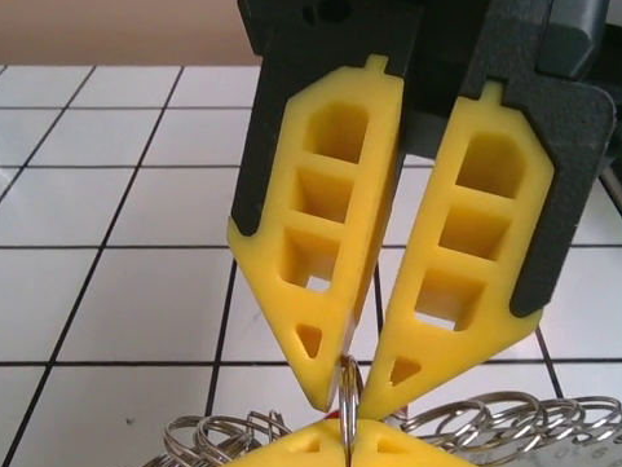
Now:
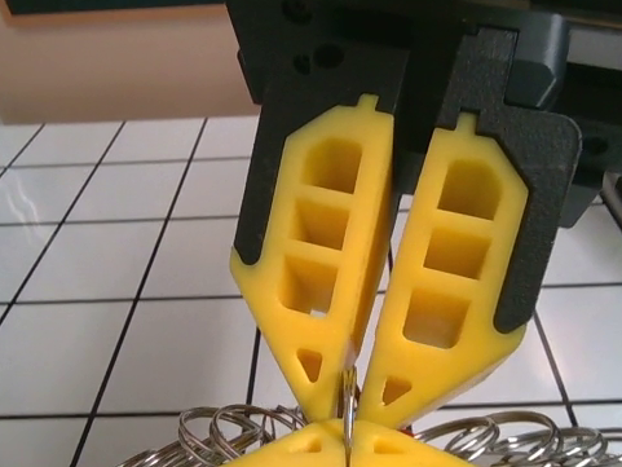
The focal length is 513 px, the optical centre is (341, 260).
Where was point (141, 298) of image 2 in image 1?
[108, 244]
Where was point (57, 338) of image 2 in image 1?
[15, 284]
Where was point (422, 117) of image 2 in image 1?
moved
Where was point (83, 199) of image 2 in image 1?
[47, 144]
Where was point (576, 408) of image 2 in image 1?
[557, 366]
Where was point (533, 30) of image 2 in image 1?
moved
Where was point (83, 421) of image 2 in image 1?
[41, 369]
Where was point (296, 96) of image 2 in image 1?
moved
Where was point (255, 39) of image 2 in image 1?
moved
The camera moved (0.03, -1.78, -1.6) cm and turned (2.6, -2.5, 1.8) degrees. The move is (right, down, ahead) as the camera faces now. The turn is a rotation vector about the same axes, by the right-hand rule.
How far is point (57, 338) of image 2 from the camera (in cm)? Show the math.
In image 1: (15, 284)
Lens distortion: small
With the camera's turn undone = (15, 284) rotated by (-2.6, 2.5, -1.8) degrees = (46, 316)
Shift in y = 316 − 338 = -22 px
Pixels from centre = 316 − 260 = 56 px
Depth = (focal length × move down − pixels from centre × move ahead) / shift = (513 × (-1.78) − 56 × (-1.6)) / (-22) = (-913.14 − (-89.6)) / (-22) = -823.54 / (-22) = 37.4 cm
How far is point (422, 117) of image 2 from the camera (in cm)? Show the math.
In image 1: it moved, so can't triangulate
Depth by eye ≈ 11.3 cm
